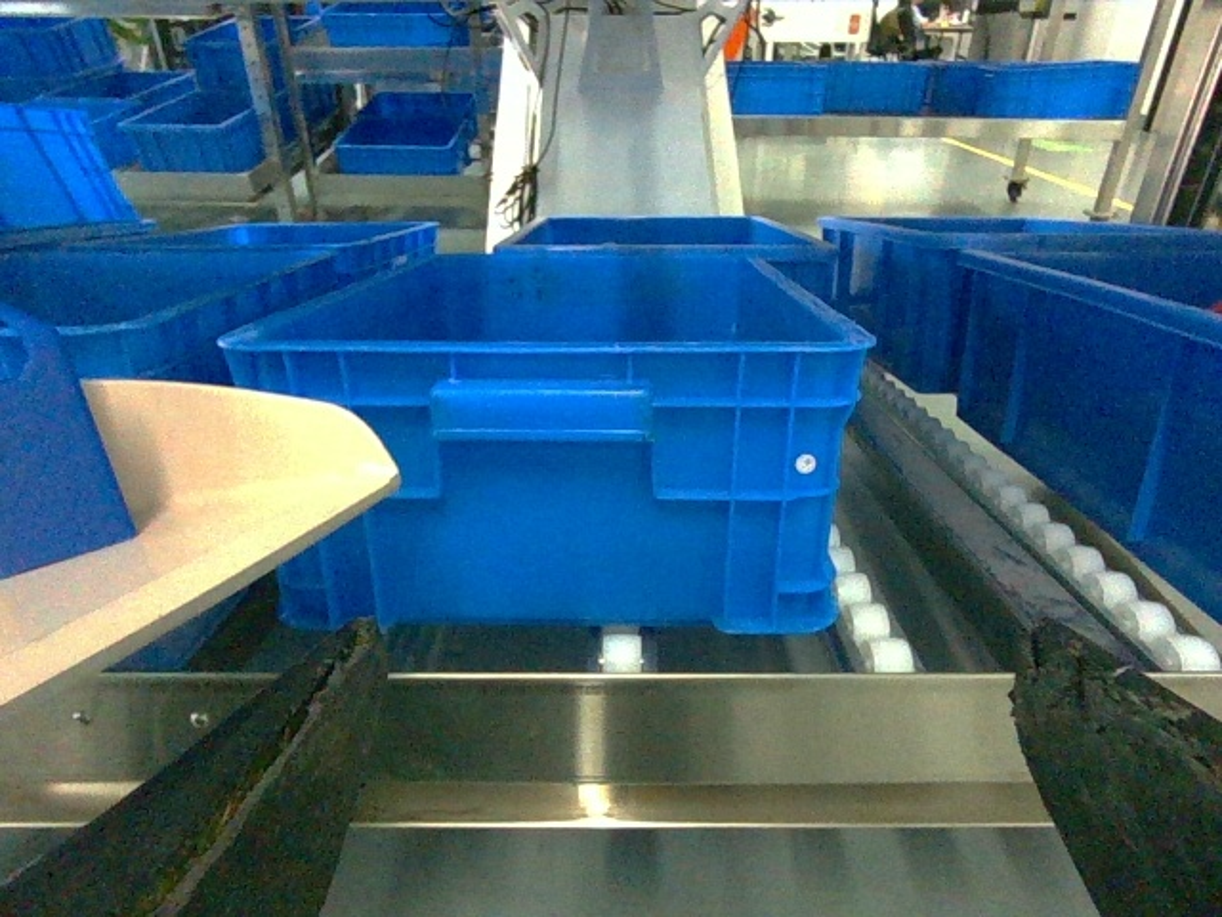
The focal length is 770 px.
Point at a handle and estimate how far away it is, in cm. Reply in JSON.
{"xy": [485, 409], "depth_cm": 36.0}
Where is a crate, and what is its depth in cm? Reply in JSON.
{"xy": [613, 428], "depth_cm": 36.3}
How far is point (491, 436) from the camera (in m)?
0.363
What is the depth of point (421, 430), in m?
0.378
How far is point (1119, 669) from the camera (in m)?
0.087
